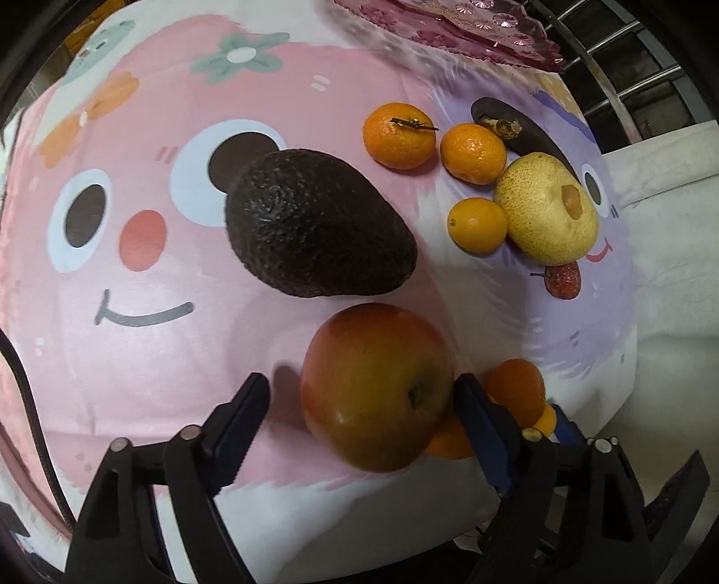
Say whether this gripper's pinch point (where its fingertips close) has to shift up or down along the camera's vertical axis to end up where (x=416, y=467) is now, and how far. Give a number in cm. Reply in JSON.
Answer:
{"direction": "down", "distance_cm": 6.5}

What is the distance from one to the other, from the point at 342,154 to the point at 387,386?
124mm

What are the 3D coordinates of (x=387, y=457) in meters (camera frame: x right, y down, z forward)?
(0.010, 0.055, 0.089)

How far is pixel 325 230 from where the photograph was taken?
8.5 cm

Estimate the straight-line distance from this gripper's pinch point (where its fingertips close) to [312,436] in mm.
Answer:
42

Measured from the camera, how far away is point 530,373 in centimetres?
13.2

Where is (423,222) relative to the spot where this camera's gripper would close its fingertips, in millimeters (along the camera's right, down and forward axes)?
(37, -82, 19)

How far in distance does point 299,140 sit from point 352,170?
0.216 feet

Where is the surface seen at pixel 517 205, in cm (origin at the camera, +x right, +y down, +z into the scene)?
(8.6, -5.4, 12.5)

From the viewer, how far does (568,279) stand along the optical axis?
152mm

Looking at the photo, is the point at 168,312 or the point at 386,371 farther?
the point at 168,312

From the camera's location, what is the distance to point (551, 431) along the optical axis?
0.142 m

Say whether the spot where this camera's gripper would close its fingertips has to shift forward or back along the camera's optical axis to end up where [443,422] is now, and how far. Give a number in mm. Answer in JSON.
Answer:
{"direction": "back", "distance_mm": 20}

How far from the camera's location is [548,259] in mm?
132

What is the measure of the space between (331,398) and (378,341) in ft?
0.077

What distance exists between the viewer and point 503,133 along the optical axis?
0.114m

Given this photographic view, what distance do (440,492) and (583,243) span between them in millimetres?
181

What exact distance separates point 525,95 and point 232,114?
284mm

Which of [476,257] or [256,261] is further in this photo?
[476,257]

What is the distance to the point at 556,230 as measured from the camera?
11.5 cm

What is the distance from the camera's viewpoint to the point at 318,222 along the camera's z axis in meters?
0.084

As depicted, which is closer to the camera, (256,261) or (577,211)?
(256,261)

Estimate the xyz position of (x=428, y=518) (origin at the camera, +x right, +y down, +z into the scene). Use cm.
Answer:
(5.0, 15.1, 14.9)

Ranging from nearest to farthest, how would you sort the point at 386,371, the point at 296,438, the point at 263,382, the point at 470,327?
the point at 386,371 < the point at 263,382 < the point at 296,438 < the point at 470,327

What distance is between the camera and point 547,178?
4.35 inches

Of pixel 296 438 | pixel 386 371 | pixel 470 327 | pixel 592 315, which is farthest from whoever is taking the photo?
pixel 592 315

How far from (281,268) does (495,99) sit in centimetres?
18.5
